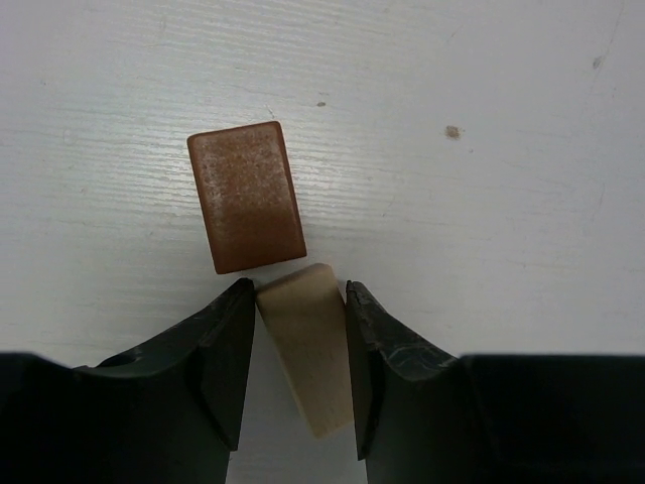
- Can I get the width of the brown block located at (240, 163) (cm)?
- 2.8 centimetres
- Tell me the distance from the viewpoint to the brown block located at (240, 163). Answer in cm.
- 12.1 centimetres
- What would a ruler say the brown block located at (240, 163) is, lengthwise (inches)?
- 1.7 inches
